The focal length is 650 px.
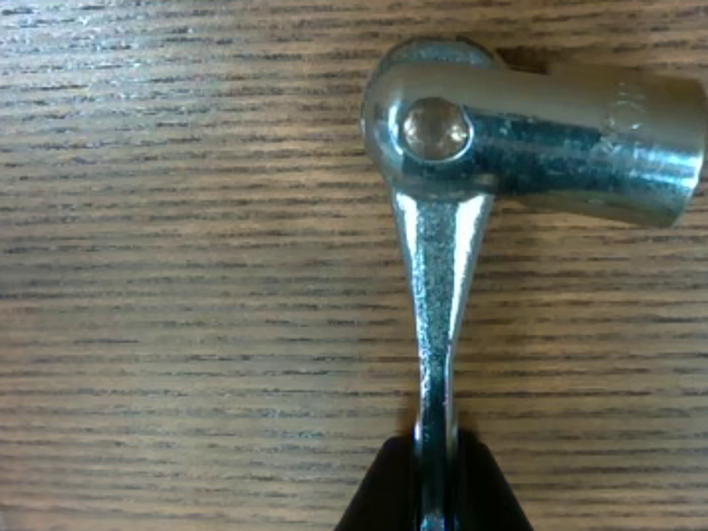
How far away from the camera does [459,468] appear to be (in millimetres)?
82

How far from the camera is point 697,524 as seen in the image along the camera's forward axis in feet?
0.31

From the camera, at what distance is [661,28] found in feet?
0.24

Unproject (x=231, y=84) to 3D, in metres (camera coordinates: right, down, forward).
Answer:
(-0.016, -0.024, 0.086)

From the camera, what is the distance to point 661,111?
6.3 centimetres

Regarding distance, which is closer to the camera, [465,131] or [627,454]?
[465,131]

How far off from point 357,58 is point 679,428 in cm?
7.0

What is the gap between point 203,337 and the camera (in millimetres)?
101

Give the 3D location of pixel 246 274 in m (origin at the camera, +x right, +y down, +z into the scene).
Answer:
(-0.015, 0.001, 0.095)

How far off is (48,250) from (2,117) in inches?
0.77

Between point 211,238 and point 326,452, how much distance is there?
0.04 meters

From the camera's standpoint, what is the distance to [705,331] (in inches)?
3.31

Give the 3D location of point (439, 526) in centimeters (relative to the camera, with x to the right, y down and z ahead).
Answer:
(1.1, 3.2, 8.1)

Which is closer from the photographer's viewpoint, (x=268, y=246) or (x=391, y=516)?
(x=391, y=516)

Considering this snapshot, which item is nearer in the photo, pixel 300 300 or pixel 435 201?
pixel 435 201

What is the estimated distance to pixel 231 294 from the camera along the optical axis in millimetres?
97

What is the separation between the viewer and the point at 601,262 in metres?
0.08

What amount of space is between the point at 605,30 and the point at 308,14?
0.121ft

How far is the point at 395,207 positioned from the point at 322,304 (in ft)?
0.08

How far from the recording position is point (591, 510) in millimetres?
98
